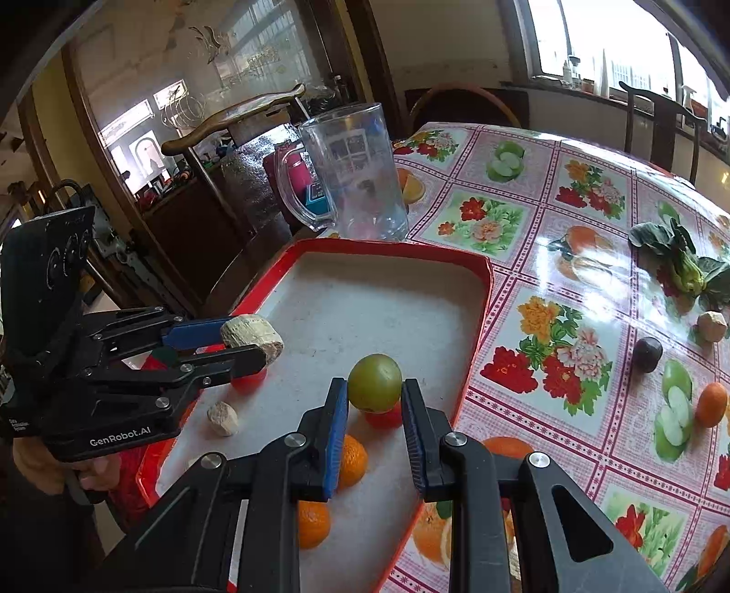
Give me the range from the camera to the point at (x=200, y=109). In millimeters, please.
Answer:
2388
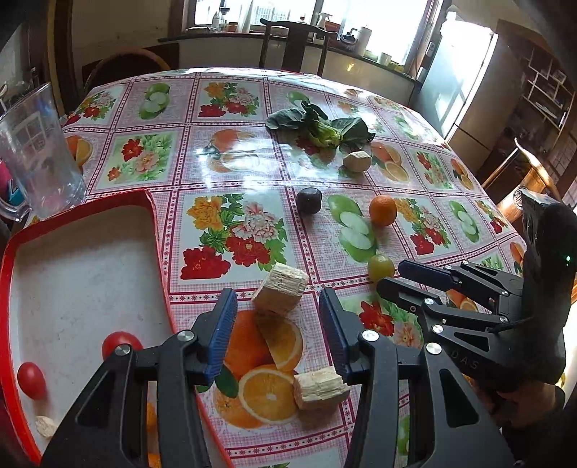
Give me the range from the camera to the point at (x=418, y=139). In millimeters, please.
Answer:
383
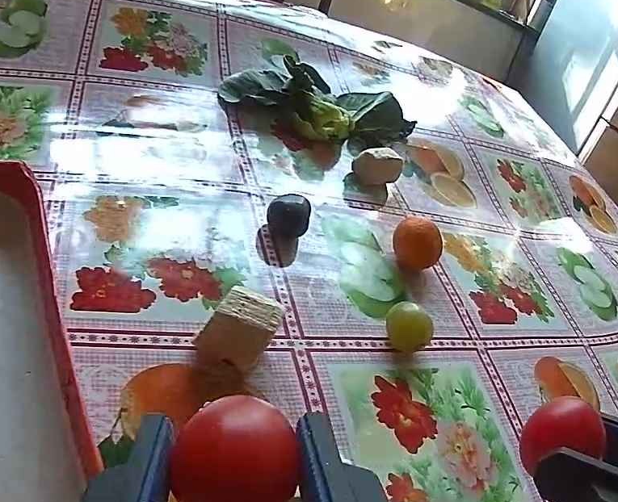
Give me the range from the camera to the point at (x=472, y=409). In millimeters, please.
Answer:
253
